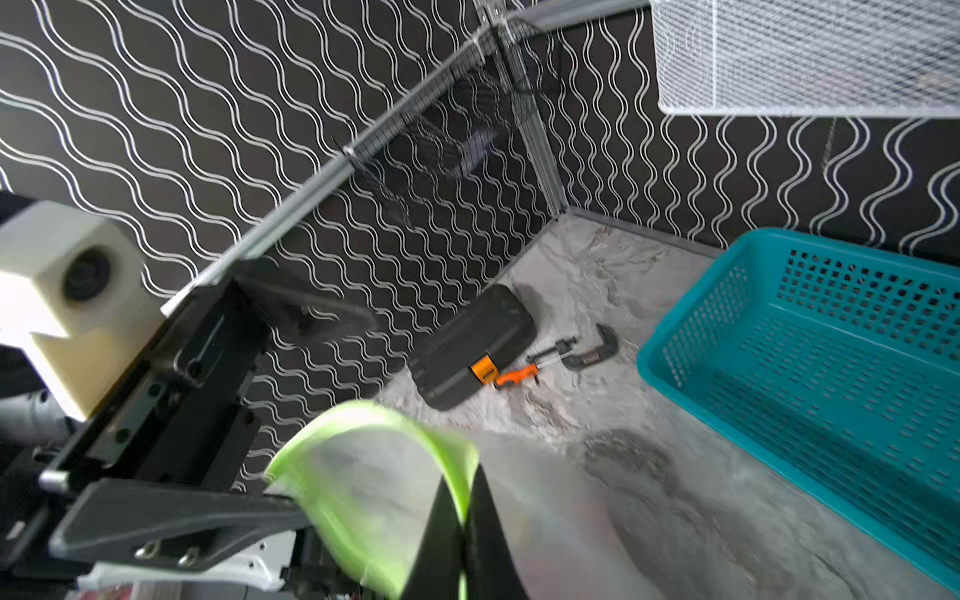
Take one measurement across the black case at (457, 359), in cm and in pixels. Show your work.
Actual size ~ 24.3 cm
Endpoints: (419, 390), (524, 307)
Size in pixels = sqrt((524 - 419)**2 + (390 - 307)**2) = 134 px
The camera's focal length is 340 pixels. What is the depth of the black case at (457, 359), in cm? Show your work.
Distance = focal length * actual size / size in pixels = 340 * 24.3 / 134 = 61.7 cm
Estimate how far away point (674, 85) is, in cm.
34.2
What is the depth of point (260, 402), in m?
0.671
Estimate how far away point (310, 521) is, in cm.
13.1
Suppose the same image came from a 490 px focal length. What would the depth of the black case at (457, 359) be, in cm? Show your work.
Distance = focal length * actual size / size in pixels = 490 * 24.3 / 134 = 88.9 cm
